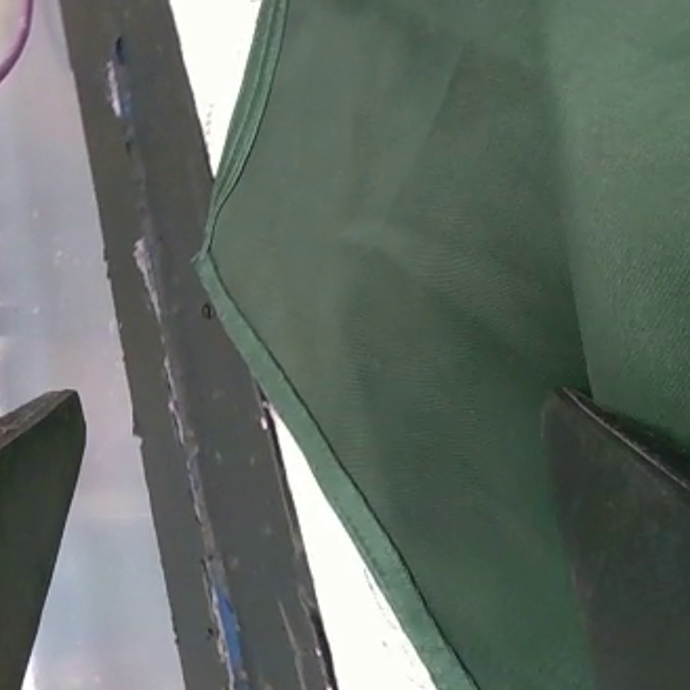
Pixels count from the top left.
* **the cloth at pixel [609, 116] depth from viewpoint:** 13.7cm.
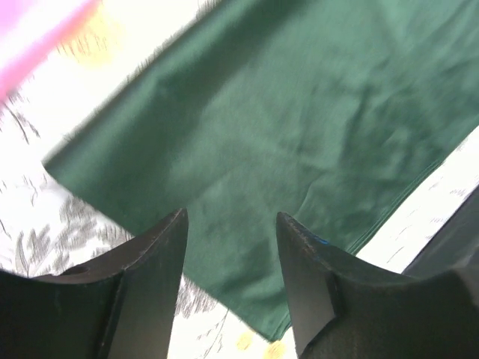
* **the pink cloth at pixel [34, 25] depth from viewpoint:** 14.3cm.
